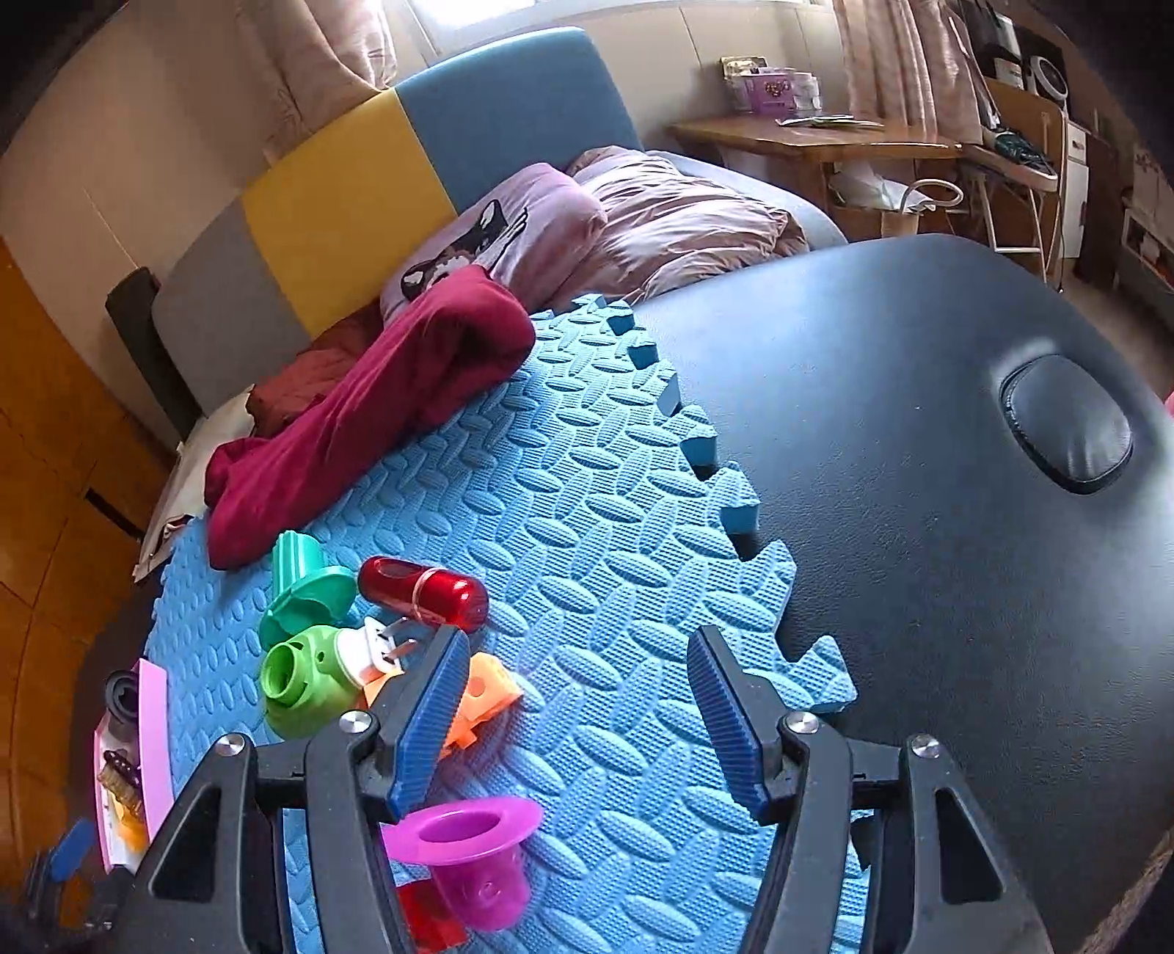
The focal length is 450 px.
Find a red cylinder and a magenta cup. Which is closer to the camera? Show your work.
Red cylinder: at (430, 594), depth ≈ 18.2 cm
Magenta cup: at (467, 842), depth ≈ 10.6 cm
Comparison: 10.6 < 18.2
Closer: magenta cup
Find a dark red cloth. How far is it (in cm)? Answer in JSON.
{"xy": [467, 332], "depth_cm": 23.9}
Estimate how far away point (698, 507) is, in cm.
19.6
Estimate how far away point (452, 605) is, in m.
0.179
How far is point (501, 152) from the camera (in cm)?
60.6
